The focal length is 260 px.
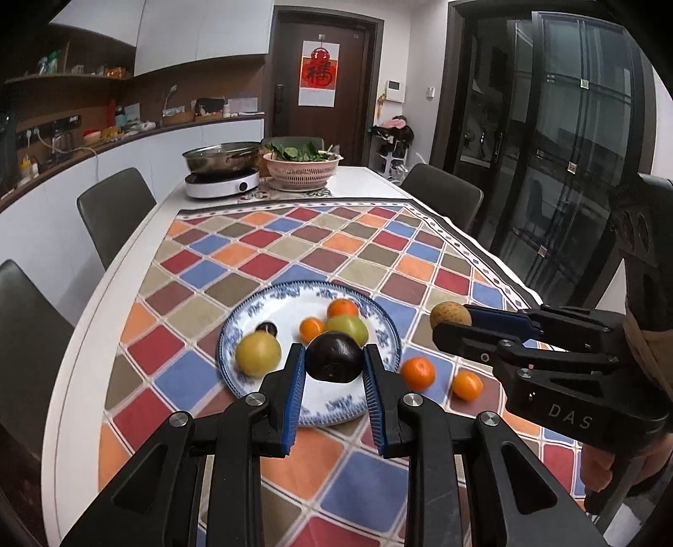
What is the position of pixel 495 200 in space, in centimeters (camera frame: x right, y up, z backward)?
(103.8, 54.6, -136.2)

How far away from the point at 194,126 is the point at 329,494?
2018mm

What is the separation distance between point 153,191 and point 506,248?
2452 millimetres

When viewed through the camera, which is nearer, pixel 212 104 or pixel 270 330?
pixel 270 330

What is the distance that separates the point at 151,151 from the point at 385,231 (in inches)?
71.40

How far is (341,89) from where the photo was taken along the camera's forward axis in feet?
6.100

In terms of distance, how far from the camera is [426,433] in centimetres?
6.1

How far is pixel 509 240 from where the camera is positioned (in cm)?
128.8

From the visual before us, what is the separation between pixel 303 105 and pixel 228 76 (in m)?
0.738

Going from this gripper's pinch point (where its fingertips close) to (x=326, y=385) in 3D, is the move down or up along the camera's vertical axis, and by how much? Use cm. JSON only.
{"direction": "down", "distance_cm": 7.2}

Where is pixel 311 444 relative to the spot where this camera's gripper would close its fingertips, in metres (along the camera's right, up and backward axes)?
(-0.021, -0.114, -0.079)

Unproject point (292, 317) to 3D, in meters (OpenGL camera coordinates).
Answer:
(-0.054, -0.042, -0.335)

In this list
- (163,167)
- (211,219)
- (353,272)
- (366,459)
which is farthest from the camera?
(163,167)

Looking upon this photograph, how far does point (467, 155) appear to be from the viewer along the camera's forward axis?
6.443 feet

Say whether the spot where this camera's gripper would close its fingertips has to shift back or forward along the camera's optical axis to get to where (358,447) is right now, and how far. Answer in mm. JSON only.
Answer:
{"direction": "forward", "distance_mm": 79}

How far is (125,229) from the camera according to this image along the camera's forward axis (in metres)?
0.614

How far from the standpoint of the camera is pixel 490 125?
1831 mm

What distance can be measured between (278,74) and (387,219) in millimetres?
2012

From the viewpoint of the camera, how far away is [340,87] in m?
1.844

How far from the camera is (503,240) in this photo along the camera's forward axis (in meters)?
1.329

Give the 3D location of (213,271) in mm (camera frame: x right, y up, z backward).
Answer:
(-206, 25, -409)

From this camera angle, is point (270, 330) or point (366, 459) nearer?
point (366, 459)

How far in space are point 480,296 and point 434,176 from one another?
0.592 meters

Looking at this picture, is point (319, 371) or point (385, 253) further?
point (385, 253)

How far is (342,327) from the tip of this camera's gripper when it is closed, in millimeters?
142

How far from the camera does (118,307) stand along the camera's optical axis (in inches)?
12.28

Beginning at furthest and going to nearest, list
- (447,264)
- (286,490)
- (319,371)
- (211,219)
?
1. (211,219)
2. (447,264)
3. (286,490)
4. (319,371)
